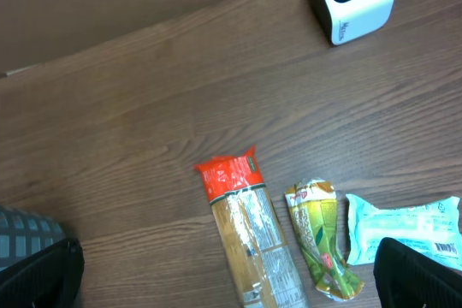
<question>where's the long pasta packet at (263, 272) from the tool tip, lateral vertical and depth
I need it in metres. Digits only. Positive means right and up and forward.</question>
<answer>(+0.048, -0.203, +0.168)</answer>
